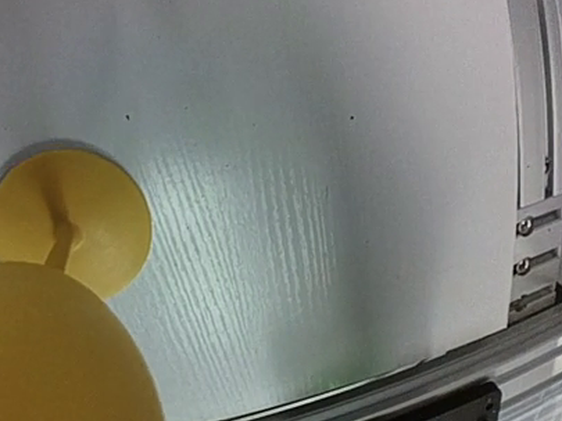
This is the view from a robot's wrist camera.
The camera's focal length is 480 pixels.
<question>How far is the point at 362,330 away from the point at 201,240?
[A] 5.8 centimeters
[B] 35.4 centimeters
[C] 19.3 centimeters
[D] 10.5 centimeters</question>
<answer>[D] 10.5 centimeters</answer>
<question>Depth of the point at 362,330 from the viewer?
[A] 14.3 centimeters
[B] 8.1 centimeters
[C] 45.5 centimeters
[D] 25.5 centimeters</question>
<answer>[D] 25.5 centimeters</answer>
<question>Tell me the distance from the camera to the metal rail located at 532,111.
[A] 25.1 centimeters
[B] 12.6 centimeters</question>
<answer>[A] 25.1 centimeters</answer>
<question>The point at 387,317: less than 10 centimeters from camera?
[A] No
[B] Yes</question>
<answer>[A] No</answer>
<question>Quick one: the point at 335,93 nearer the lens than the point at 508,143?
[A] No
[B] Yes</question>
<answer>[B] Yes</answer>
